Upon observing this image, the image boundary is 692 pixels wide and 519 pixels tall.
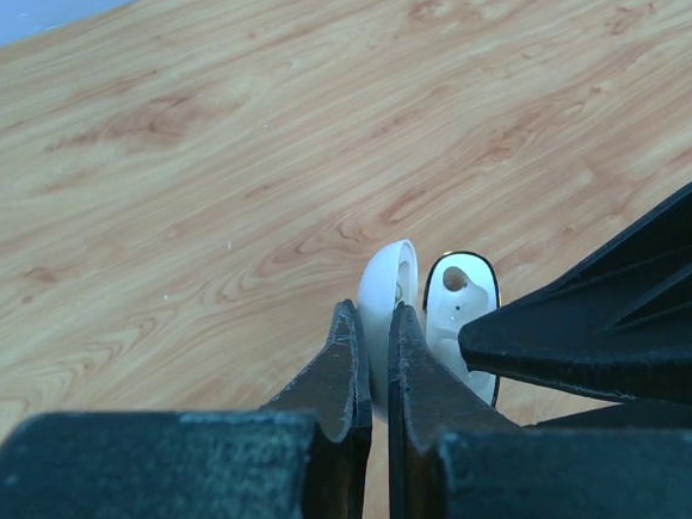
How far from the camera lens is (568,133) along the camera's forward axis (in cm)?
51.2

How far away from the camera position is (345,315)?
5.36 inches

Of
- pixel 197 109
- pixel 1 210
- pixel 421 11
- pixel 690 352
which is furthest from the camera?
pixel 421 11

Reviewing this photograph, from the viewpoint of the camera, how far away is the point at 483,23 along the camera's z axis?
0.564 meters

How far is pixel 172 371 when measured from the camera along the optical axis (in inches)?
15.79

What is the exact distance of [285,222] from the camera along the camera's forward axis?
455 mm

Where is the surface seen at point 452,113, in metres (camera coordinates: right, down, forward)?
(0.108, -0.147, 0.512)

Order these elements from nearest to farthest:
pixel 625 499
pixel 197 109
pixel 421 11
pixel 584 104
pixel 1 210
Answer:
pixel 625 499, pixel 1 210, pixel 197 109, pixel 584 104, pixel 421 11

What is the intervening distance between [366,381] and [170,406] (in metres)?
0.336

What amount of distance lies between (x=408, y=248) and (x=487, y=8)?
529mm

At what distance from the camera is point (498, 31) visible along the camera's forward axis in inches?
22.06

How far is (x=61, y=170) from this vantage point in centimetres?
46.3

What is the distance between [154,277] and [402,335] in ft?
1.151

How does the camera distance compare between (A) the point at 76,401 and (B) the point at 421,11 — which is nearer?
(A) the point at 76,401

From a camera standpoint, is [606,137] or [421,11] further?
[421,11]

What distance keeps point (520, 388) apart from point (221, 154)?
33.1 centimetres

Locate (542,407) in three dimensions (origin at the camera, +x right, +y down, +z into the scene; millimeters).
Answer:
(157, 119, 402)

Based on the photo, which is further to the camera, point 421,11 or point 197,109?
point 421,11

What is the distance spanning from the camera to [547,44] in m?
0.557

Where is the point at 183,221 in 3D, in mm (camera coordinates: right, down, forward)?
(-138, -33, 450)

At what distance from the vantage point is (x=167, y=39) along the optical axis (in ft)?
1.725

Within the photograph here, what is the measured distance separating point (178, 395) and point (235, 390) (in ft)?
0.136

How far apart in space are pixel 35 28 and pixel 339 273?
385 millimetres
